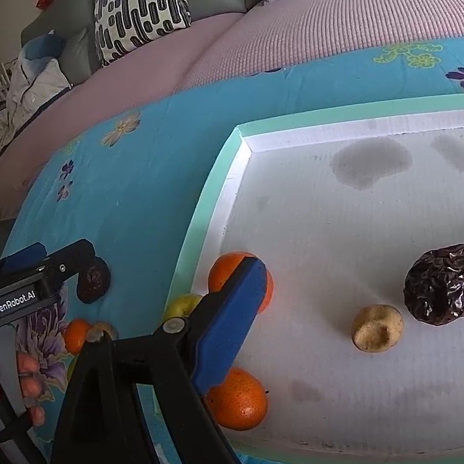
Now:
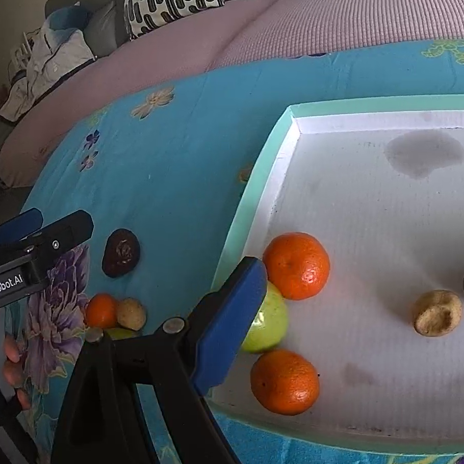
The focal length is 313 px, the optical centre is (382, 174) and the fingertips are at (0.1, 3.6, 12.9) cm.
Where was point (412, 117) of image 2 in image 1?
[357, 126]
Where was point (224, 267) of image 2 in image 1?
[177, 287]
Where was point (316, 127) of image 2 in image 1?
[265, 145]
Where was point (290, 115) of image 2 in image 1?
[239, 135]
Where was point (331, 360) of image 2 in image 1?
[277, 377]
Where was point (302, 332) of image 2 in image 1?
[249, 350]
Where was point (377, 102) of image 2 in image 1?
[323, 114]
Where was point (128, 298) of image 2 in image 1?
[100, 322]
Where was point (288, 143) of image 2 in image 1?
[238, 162]
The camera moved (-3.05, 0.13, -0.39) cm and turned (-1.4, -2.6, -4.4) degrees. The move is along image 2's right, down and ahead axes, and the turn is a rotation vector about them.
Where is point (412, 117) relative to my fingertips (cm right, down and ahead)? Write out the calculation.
Match in image 1: (357, 126)
Lens distortion: small
Corrected for the turn = (357, 126) rotated by (1.4, 2.6, 4.4) degrees = (375, 117)
Shift in x = 375 - 412 = -37 px
Pixels from centre = 375 - 382 = -7 px
Depth = (focal length × move right - pixels from centre × move ahead) / shift = (313 × (-3.05) - (-7) × (-0.39)) / (-37) = (-954.65 - 2.73) / (-37) = -957.38 / (-37) = 25.9 cm
Right of the camera = (x - centre x) × depth / focal length = (412 - 382) × 25.9 / 313 = 2.5 cm
Down from the camera = (y - centre y) × depth / focal length = (117 - 174) × 25.9 / 313 = -4.7 cm
From the fingertips = (right, down, depth) - fingertips = (2.5, -4.7, 25.9) - (0.1, 3.6, 12.9) = (2.4, -8.3, 13.0) cm
Between the fingers? no
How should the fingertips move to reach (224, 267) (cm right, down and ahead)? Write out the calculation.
Match in image 1: (177, 287)
Lens distortion: too large to triangulate
Depth ≈ 16.5 cm
Right of the camera ≈ -9.5 cm
Down from the camera ≈ 5.6 cm
From the fingertips = (right, down, depth) - fingertips = (-9.5, 5.6, 16.5) - (0.1, 3.6, 12.9) = (-9.6, 2.0, 3.6) cm
Between the fingers? no
